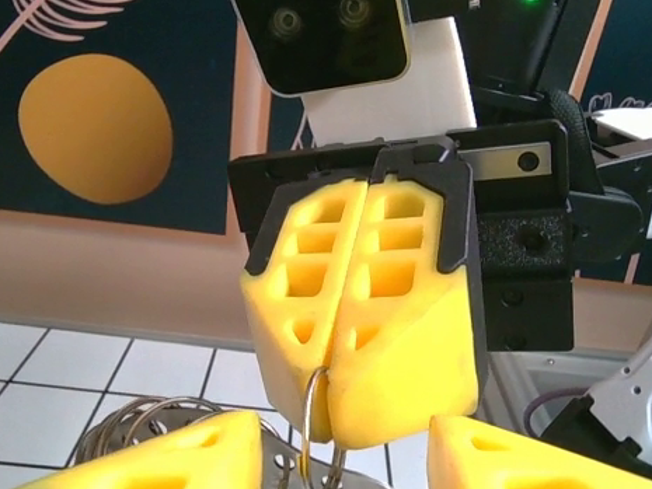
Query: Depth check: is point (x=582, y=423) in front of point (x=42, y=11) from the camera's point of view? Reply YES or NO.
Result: YES.
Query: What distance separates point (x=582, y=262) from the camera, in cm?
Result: 25.3 centimetres.
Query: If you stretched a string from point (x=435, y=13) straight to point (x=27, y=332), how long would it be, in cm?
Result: 66.4 centimetres.
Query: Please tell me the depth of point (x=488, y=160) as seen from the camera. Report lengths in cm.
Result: 16.2 centimetres.
